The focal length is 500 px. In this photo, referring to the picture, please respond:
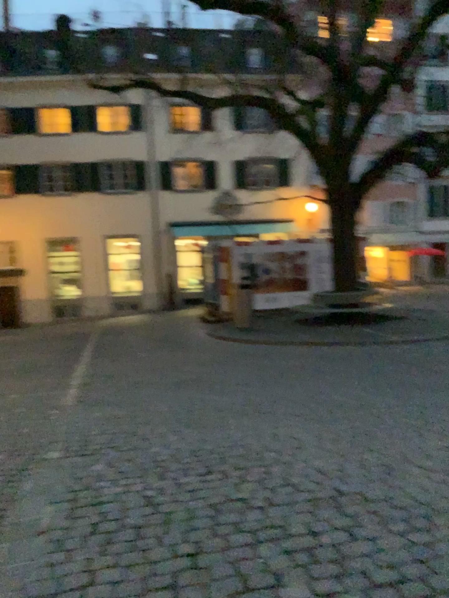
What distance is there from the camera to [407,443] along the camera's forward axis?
12.7ft

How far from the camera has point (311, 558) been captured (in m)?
2.38

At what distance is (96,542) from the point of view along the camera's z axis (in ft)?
8.70

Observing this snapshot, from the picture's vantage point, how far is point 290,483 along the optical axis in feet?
10.6

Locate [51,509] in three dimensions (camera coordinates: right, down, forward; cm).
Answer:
(-105, 133, 306)

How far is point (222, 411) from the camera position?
16.3 ft

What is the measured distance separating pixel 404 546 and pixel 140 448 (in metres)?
2.24

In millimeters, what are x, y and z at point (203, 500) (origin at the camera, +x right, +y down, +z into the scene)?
(-123, 1272, 3061)

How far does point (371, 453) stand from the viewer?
3.71 meters

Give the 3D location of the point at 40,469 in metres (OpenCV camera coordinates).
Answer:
(-1.37, 1.32, 3.72)

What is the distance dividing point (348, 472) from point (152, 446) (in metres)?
1.59

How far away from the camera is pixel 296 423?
4516 mm

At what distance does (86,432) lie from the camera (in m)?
4.53

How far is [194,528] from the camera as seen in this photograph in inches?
107
